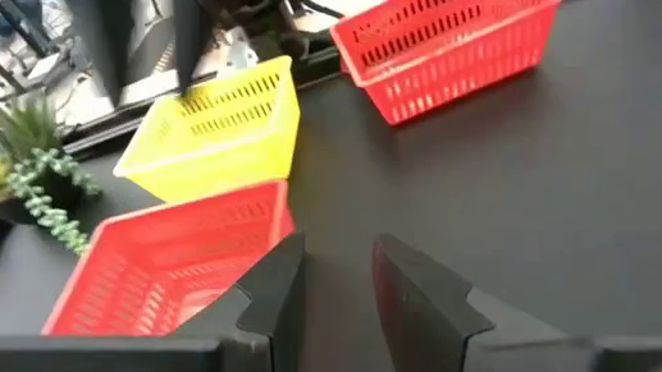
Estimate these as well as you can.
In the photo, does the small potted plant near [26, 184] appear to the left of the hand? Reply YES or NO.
YES
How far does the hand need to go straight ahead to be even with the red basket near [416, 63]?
In the gripper's forward direction, the gap from the tips to the red basket near [416, 63] measures 21.5 cm.
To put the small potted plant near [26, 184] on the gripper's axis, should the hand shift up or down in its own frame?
In the tool frame, the vertical direction toward the small potted plant near [26, 184] is down.
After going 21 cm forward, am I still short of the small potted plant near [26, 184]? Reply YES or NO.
YES
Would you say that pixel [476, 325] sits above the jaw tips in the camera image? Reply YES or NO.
NO.
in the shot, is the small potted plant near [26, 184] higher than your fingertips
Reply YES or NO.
YES.
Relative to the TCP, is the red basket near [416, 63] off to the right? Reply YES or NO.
YES
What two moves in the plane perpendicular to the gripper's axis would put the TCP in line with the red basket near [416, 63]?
In the tool frame, pointing the fingers straight at the red basket near [416, 63] calls for a shift of 7.2 cm right and 3.1 cm up.
